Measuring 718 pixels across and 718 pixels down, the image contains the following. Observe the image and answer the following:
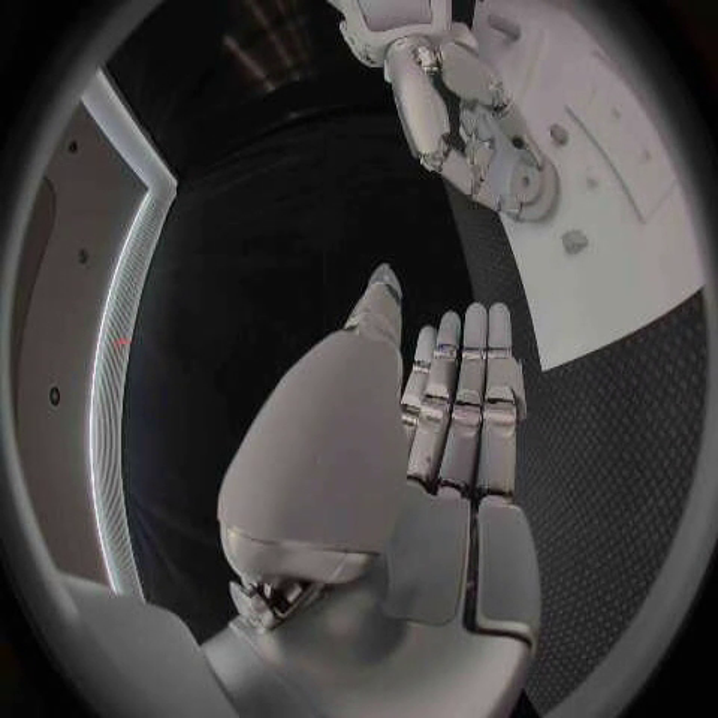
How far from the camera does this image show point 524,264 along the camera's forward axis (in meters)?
0.20
